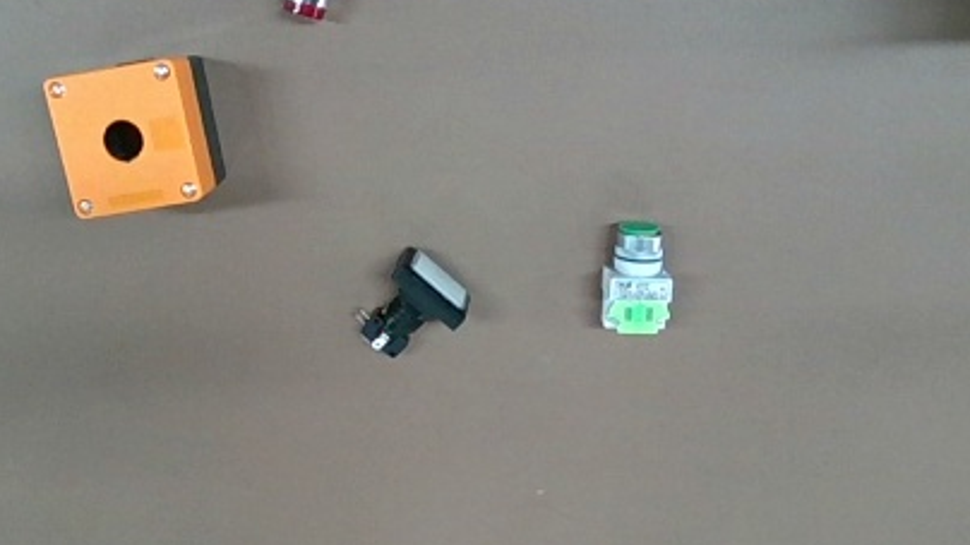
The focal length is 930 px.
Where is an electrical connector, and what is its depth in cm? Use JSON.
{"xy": [635, 282], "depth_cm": 55.4}
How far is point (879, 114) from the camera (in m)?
0.55
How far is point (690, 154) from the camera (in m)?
0.56
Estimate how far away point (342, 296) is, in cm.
58.6
